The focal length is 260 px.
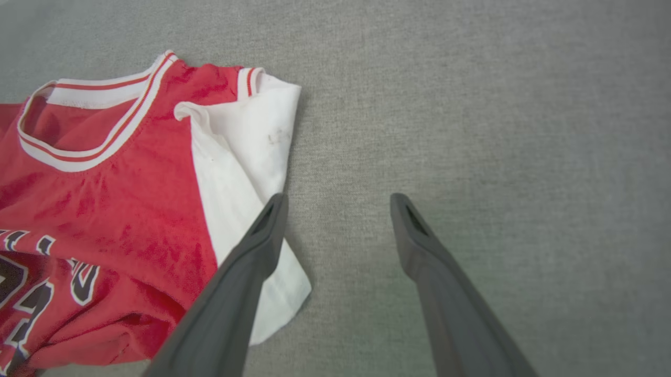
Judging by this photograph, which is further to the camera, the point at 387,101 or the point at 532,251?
the point at 387,101

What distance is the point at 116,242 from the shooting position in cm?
15.6

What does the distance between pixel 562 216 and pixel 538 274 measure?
0.030m

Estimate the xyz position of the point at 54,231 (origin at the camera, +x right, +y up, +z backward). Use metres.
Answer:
(-0.190, -0.032, -0.163)

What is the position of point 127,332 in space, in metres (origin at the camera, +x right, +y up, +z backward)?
(-0.113, -0.080, -0.133)

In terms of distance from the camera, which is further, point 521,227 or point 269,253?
point 521,227

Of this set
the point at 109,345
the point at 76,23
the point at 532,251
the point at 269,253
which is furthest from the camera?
the point at 76,23

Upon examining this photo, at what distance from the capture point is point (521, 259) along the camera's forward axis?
11.8 cm

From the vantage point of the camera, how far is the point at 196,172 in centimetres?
14.2

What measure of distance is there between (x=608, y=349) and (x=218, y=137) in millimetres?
216

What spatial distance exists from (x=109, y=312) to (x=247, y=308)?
5.32 inches

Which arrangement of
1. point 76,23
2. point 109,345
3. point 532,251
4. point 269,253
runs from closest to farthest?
1. point 269,253
2. point 532,251
3. point 109,345
4. point 76,23

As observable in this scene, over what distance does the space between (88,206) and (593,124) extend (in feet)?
1.016

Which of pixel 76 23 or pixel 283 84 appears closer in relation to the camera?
pixel 283 84

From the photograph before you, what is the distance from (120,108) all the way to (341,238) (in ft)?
0.614

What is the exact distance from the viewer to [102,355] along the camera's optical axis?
0.143 meters

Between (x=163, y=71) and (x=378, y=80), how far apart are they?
14.5cm

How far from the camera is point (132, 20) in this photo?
21.9 centimetres

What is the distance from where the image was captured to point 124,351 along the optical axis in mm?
140

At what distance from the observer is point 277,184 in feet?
0.467

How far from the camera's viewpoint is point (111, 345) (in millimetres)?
140

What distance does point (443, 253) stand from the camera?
7.8 cm

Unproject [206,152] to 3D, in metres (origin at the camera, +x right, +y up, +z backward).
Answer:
(-0.071, 0.019, -0.141)
